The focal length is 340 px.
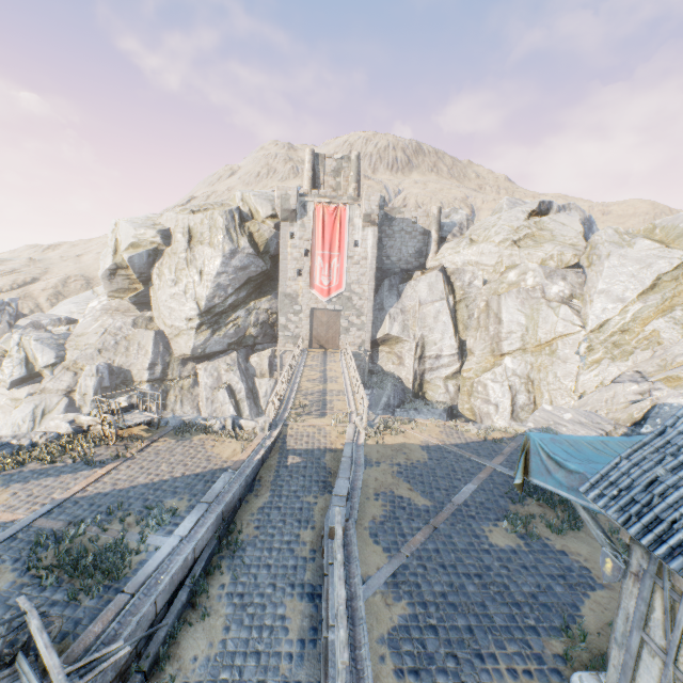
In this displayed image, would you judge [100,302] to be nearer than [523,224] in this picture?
No

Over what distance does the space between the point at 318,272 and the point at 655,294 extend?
2478cm

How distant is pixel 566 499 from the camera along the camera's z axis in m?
10.7

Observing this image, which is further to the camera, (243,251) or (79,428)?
(243,251)

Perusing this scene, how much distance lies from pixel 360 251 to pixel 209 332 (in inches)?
637

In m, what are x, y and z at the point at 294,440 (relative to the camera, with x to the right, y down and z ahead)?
(-2.03, 4.22, 14.59)

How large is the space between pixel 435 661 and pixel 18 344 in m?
39.8

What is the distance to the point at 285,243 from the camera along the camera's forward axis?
31.7 m

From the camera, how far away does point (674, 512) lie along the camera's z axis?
429 centimetres

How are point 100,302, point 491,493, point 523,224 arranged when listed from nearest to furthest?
point 491,493, point 523,224, point 100,302

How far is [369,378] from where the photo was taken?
34094 mm

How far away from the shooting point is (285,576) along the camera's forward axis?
29.6 ft

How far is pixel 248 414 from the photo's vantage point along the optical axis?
31297 mm

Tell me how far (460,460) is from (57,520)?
12.8 meters

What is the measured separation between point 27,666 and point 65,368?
32.9 m

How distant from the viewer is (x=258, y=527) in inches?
410

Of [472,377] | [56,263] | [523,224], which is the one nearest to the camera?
[472,377]

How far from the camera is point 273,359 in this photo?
34750 millimetres

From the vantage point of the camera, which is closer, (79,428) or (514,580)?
(514,580)

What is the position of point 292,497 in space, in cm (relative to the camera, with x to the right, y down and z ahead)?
(-165, 530, 1159)

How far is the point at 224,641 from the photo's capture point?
7586mm

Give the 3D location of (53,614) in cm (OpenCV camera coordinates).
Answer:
(-471, 447, 559)

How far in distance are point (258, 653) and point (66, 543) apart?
5.25 meters
